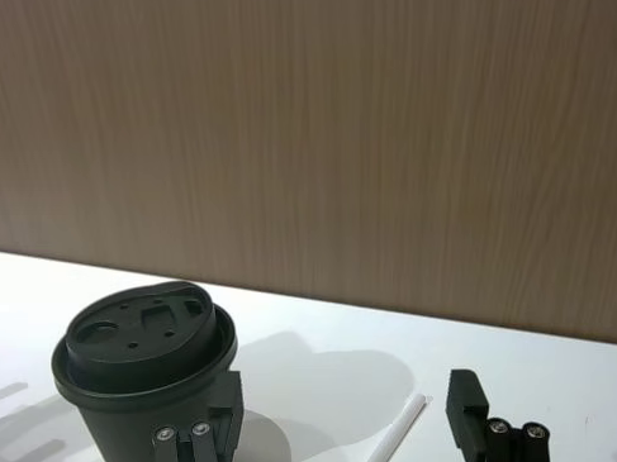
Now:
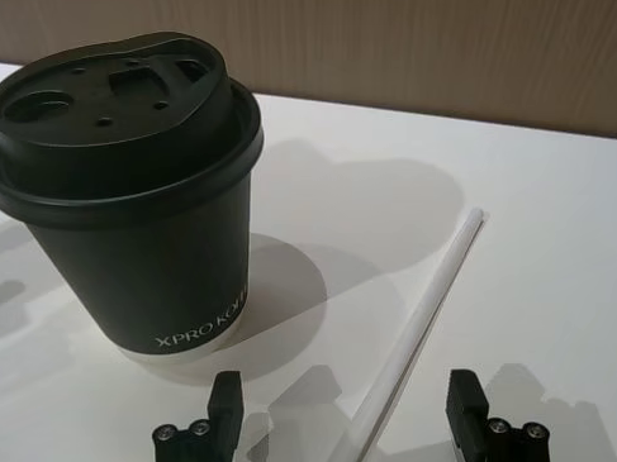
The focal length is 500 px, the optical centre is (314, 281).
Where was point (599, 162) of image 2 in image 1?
[532, 354]
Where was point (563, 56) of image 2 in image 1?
[493, 273]
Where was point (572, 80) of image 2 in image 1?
[504, 290]
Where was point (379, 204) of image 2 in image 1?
[345, 387]
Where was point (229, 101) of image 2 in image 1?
[214, 330]
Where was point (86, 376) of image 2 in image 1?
out of view
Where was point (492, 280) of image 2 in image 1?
[426, 454]
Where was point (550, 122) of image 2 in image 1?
[494, 320]
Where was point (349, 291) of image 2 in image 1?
[309, 459]
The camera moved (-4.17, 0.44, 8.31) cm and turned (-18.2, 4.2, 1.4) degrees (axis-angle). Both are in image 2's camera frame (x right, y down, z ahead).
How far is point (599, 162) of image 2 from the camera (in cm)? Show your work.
In image 1: (532, 354)
Lens distortion: small
Corrected for the turn = (532, 354) rotated by (18.2, -4.2, -1.4) degrees = (490, 189)
Disparity in x = 490 - 599 = -109 px
Pixels from centre = 490 - 314 = 176 px
Depth = (focal length * move right - pixels from centre * move ahead) / disparity = (500 * (-4.17) - 176 * 8.31) / (-109) = (-2085 - 1462.56) / (-109) = -3547.56 / (-109) = 32.5 cm
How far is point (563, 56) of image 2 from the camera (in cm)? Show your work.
In image 1: (493, 273)
Lens distortion: small
Corrected for the turn = (493, 273) rotated by (18.2, -4.2, -1.4) degrees = (459, 106)
Disparity in x = 459 - 563 = -104 px
Pixels from centre = 459 - 314 = 145 px
Depth = (focal length * move right - pixels from centre * move ahead) / disparity = (500 * (-4.17) - 145 * 8.31) / (-104) = (-2085 - 1204.95) / (-104) = -3289.95 / (-104) = 31.6 cm
